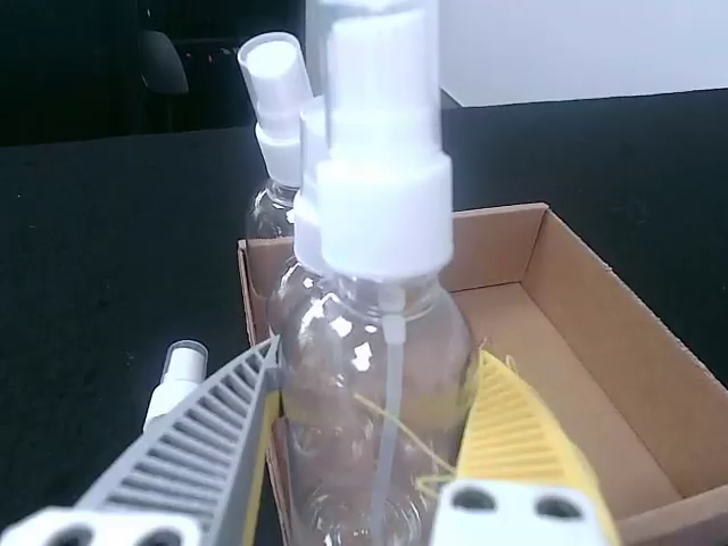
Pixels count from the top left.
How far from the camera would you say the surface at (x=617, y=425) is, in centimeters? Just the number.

22.4

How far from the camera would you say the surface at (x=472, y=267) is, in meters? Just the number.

0.281

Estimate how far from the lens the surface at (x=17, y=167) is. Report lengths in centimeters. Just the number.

36.2

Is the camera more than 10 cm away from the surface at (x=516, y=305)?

Yes

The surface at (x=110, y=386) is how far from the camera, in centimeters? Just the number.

22.8

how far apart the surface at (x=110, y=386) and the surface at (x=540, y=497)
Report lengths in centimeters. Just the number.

20.3

